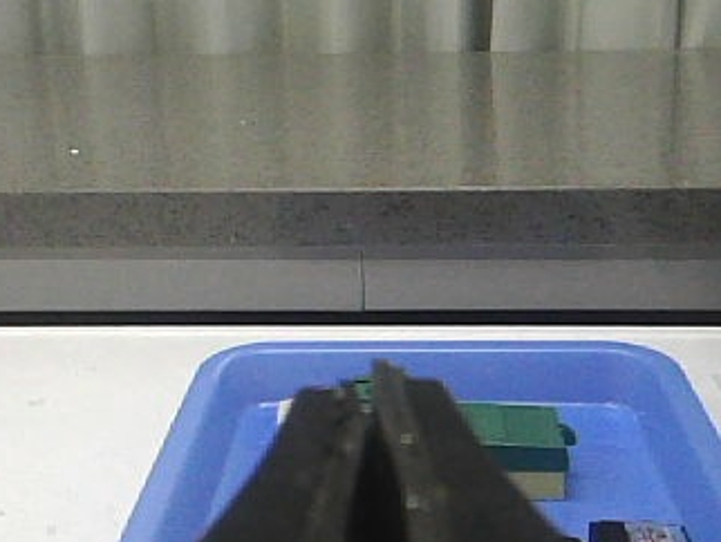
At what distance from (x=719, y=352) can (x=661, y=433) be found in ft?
0.49

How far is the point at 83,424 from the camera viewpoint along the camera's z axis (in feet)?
2.05

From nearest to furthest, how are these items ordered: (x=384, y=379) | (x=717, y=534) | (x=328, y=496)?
(x=328, y=496) < (x=384, y=379) < (x=717, y=534)

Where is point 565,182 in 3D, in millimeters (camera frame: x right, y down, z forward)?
(136, -59, 726)

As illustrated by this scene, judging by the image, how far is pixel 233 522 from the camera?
0.298 feet

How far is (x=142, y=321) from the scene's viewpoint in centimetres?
77.0

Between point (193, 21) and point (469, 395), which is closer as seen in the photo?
point (469, 395)

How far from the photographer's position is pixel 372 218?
0.73 m

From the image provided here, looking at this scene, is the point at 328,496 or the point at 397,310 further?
the point at 397,310

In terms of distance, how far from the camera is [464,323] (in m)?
0.76

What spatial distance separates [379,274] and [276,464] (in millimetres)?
645

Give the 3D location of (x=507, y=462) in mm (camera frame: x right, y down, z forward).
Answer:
(70, 90, 528)

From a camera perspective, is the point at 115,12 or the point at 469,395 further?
the point at 115,12

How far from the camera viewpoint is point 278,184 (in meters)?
0.74

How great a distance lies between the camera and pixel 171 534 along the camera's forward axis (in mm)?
484

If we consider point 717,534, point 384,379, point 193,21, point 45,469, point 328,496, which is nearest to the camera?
point 328,496

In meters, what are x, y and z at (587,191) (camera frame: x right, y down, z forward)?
(0.148, -0.052, 0.713)

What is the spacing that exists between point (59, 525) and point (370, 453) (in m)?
0.45

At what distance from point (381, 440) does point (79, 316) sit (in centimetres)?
68.8

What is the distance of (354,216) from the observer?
0.73m

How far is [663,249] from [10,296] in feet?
1.46

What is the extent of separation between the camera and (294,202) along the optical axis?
72.8cm
